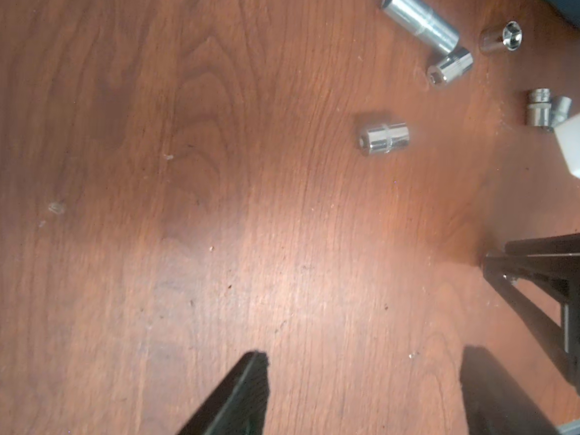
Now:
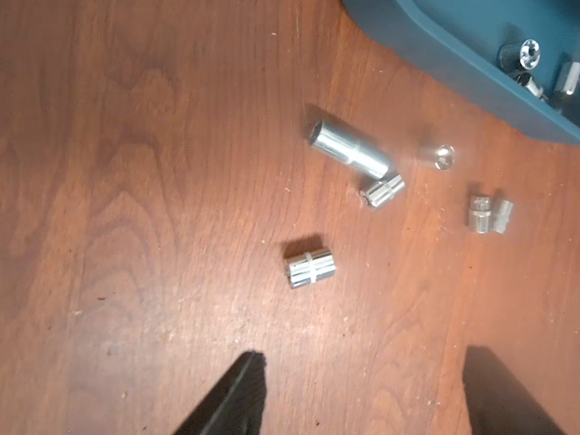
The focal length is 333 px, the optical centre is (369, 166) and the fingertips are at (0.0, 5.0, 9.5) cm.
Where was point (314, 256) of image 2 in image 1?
[389, 126]
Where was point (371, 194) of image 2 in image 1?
[442, 69]
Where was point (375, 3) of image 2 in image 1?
out of view
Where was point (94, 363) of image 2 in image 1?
[185, 212]
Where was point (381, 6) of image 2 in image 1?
out of view
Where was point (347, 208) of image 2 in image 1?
[414, 87]
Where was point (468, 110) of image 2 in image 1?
[528, 0]
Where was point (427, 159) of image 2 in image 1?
[491, 44]
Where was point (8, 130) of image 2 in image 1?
out of view
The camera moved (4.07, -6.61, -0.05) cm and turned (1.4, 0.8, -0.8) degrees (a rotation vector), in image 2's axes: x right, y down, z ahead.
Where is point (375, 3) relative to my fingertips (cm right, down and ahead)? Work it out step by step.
In image 1: out of view, so can't triangulate
Depth: about 15.5 cm
Right of the camera: about 0.2 cm
Down from the camera: about -7.1 cm
Offset = (right, down, depth) - fingertips = (0.2, -7.1, 15.5) - (0.0, 5.0, 9.5) = (0.2, -12.1, 6.0) cm
If I closed now, would that point be between the fingertips? no
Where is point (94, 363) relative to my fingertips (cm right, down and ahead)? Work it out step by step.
In image 1: (185, 212)
Lens distortion: small
Corrected for the turn = (185, 212) rotated by (-1.4, -0.8, 0.8) degrees = (178, 218)
Disparity in y = 218 - 363 = -145 px
Pixels from centre = 218 - 166 = 52 px
Depth = (focal length * move down - pixels from centre * move ahead) / disparity = (333 * (-6.61) - 52 * (-0.05)) / (-145) = (-2201.13 - (-2.6)) / (-145) = -2198.53 / (-145) = 15.2 cm
Right of the camera: about -12.6 cm
Down from the camera: about 8.4 cm
Offset = (right, down, depth) - fingertips = (-12.6, 8.4, 15.2) - (0.0, 5.0, 9.5) = (-12.6, 3.4, 5.7) cm
If I closed now, would that point be between the fingertips? no
